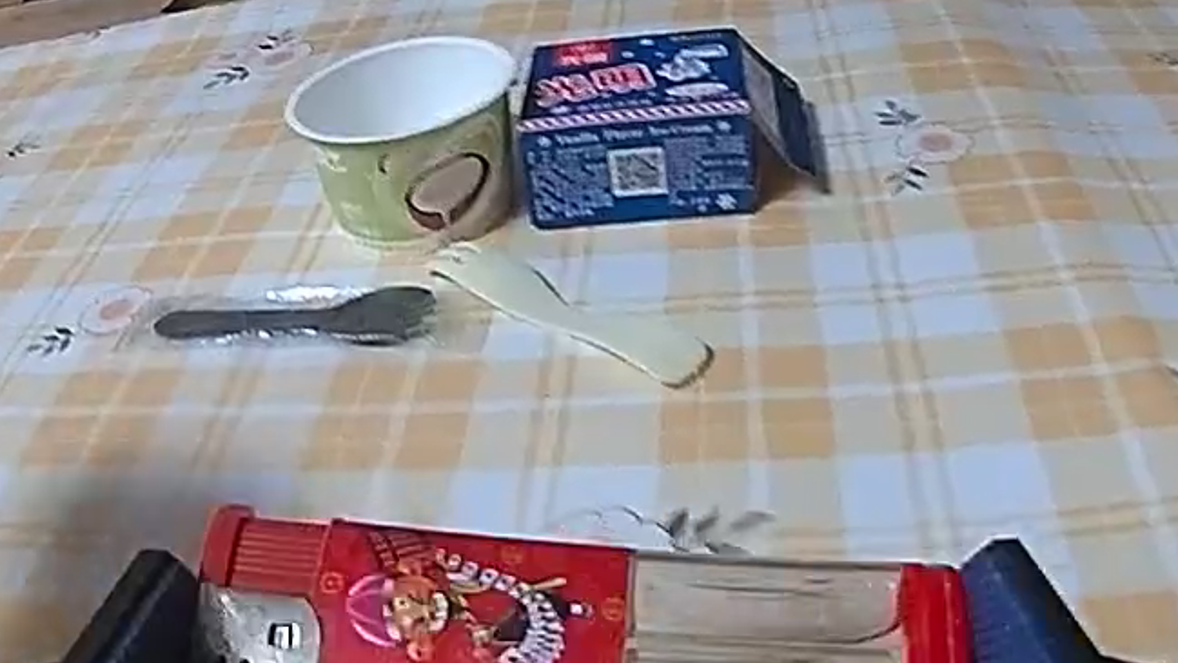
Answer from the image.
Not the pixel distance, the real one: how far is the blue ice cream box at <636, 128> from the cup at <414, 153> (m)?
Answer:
0.077
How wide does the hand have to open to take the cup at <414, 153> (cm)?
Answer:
7.2
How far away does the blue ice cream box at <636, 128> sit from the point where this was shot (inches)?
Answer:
15.2
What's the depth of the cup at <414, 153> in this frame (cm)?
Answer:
37.9
